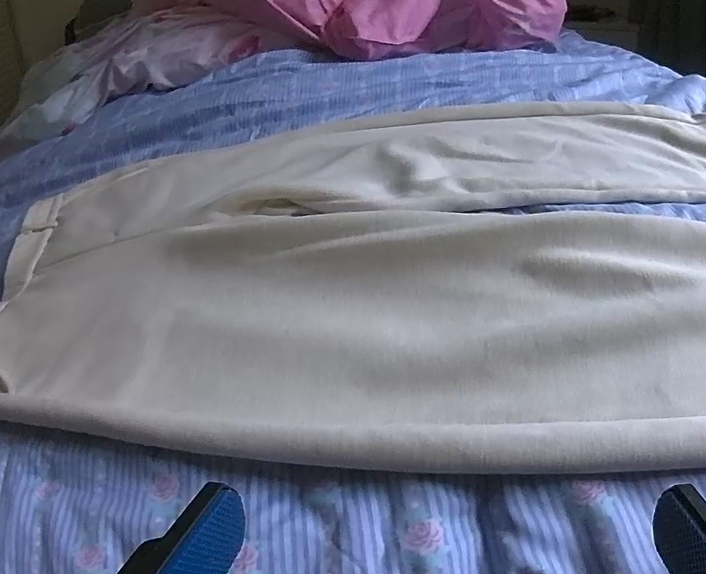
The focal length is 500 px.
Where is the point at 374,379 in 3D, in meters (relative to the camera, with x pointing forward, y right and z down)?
(0.293, 0.013, 0.055)

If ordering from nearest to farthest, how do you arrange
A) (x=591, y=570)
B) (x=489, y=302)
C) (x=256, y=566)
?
(x=591, y=570) < (x=256, y=566) < (x=489, y=302)

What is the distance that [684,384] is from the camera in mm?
244

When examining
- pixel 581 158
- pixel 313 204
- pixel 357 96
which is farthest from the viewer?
pixel 357 96

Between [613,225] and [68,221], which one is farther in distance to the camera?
[68,221]

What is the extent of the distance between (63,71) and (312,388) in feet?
3.482

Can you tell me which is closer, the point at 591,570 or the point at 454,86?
the point at 591,570

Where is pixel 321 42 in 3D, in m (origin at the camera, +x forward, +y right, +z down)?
(0.824, -0.073, -0.440)

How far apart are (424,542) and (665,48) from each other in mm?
2186

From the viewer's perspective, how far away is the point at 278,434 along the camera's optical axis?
0.259 metres

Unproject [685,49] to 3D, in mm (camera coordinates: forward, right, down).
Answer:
(1488, 1249, -997)

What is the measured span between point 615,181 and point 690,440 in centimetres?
28.6

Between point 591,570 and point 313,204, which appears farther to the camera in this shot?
point 313,204

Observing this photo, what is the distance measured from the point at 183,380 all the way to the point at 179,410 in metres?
0.023

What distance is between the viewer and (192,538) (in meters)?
0.089

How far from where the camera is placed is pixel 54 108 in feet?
2.754

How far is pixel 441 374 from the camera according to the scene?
287 mm

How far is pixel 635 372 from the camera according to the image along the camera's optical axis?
0.849ft

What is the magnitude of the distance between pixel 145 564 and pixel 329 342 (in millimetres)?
241

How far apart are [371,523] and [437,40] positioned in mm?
953

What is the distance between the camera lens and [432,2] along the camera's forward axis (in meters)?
0.844

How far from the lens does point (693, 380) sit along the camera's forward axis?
0.244m

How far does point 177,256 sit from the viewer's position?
1.299ft
